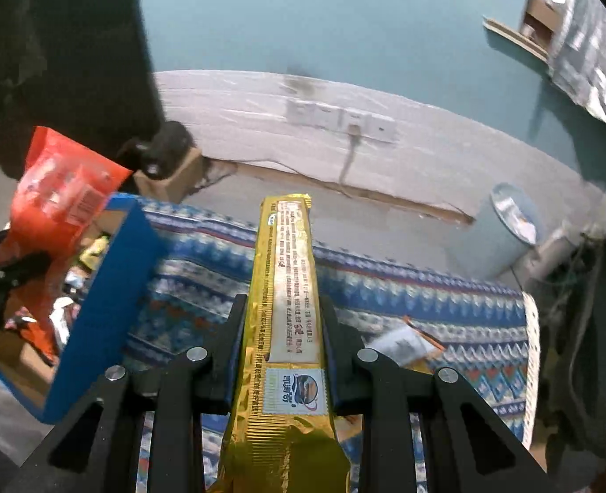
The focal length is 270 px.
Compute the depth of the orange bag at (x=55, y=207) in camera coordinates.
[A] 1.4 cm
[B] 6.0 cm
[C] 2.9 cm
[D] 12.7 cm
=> [D] 12.7 cm
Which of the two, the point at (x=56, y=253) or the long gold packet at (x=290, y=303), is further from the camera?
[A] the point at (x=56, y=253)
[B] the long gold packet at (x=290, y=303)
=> [A] the point at (x=56, y=253)
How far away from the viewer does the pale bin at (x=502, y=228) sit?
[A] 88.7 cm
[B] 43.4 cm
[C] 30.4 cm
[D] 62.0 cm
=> [D] 62.0 cm
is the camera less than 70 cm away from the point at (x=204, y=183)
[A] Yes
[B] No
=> [B] No
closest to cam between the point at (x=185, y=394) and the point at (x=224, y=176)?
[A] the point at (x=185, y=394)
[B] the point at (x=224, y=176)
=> [A] the point at (x=185, y=394)
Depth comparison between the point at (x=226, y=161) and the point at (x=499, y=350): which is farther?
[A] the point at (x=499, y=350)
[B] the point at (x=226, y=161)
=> [B] the point at (x=226, y=161)
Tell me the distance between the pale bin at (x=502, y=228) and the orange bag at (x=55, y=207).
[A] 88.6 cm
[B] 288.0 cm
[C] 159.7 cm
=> [A] 88.6 cm
